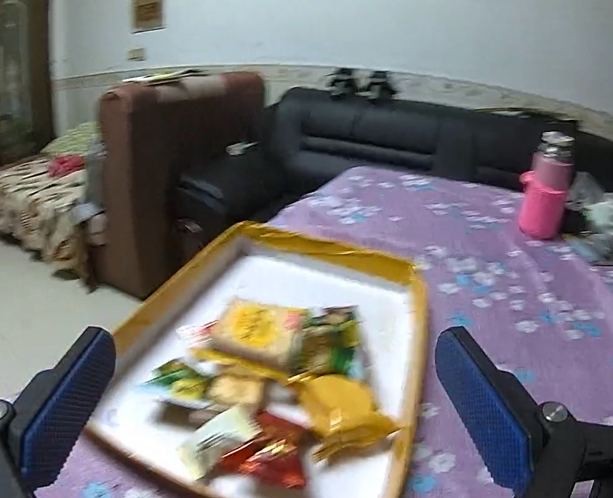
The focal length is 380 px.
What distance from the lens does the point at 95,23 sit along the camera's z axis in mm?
2121

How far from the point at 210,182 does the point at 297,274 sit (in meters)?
1.05

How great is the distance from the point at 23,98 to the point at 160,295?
3042 millimetres

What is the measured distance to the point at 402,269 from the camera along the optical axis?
0.42 metres

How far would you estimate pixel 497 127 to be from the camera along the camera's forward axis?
1.43 metres

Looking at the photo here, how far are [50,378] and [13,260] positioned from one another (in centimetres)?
224.0

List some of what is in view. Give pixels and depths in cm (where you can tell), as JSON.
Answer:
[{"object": "shallow yellow tray", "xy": [391, 484]}, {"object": "brown chair", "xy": [166, 161], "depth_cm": 137.0}, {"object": "black sofa", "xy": [400, 137], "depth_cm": 153.6}]

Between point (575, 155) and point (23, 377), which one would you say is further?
point (575, 155)

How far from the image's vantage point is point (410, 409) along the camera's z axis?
0.798 ft

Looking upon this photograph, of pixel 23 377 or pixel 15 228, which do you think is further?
pixel 15 228

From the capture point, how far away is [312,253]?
44.6 cm

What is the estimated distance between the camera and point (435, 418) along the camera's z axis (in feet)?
0.90

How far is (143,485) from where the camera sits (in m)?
0.19

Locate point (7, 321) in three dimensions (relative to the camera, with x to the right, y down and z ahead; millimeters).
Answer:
(-1294, 349, 1268)

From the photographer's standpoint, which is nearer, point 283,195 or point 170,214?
point 170,214

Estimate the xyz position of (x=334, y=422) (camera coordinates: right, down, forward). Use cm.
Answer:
(2.0, 11.3, 22.9)

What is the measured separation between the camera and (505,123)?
143.1cm

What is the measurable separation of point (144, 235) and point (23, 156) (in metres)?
2.00
